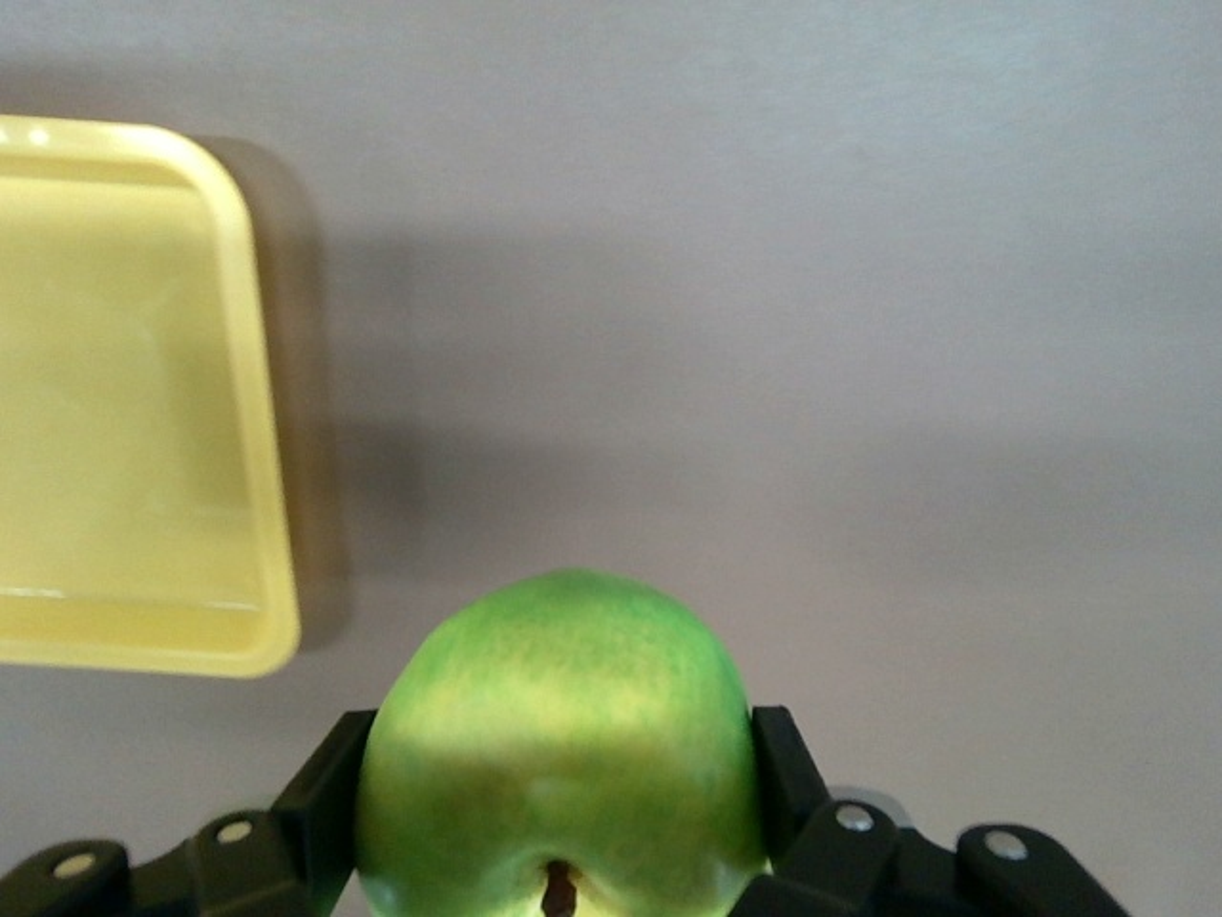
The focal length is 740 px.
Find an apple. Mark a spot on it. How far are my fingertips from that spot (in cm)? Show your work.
Where the fingertips would meet: at (566, 730), depth ~ 16.4 cm
Apple: at (558, 753), depth ~ 12.3 cm
Ahead = object depth - fingertip depth = 12.3 - 16.4 = -4.1 cm
Right of the fingertips ~ 0.1 cm
Down from the fingertips ~ -1.1 cm
Straight-line distance = sqrt(ahead**2 + right**2 + down**2) = sqrt((-4.1)**2 + 0.1**2 + (-1.1)**2) = 4.2 cm
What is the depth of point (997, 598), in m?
0.384
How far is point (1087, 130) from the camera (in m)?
0.300
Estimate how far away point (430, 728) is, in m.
0.129
